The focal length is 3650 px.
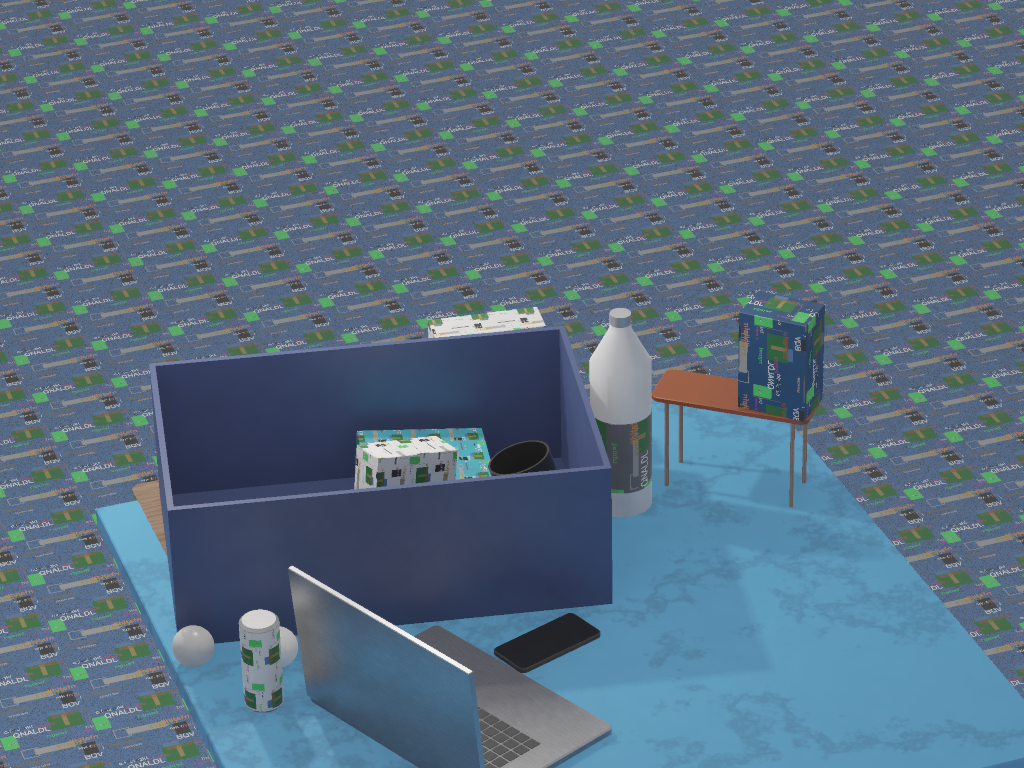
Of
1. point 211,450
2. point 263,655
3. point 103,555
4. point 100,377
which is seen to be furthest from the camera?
point 100,377

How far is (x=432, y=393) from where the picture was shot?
208.22 inches

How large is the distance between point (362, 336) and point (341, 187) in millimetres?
659

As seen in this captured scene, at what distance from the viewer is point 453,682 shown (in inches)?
179.34

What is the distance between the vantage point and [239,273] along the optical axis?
24.695 ft

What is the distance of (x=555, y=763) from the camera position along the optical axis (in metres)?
4.711

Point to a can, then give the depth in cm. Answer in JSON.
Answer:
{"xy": [261, 661], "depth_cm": 479.0}

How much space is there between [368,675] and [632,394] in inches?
26.16

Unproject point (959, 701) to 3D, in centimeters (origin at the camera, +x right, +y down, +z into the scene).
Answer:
(59.2, 42.0, 482.6)

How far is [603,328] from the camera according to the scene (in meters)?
7.295

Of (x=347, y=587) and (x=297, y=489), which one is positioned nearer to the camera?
(x=347, y=587)

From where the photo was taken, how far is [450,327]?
5300 millimetres

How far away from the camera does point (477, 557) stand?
497.2cm

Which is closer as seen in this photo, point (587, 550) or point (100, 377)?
point (587, 550)

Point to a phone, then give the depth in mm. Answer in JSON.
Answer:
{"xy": [547, 643], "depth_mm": 4948}

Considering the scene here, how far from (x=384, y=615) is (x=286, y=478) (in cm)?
40.4

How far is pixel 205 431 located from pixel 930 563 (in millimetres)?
1755

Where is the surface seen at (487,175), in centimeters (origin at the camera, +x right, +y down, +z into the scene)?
(-5.3, -45.1, 788.9)

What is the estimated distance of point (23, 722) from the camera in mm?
6162
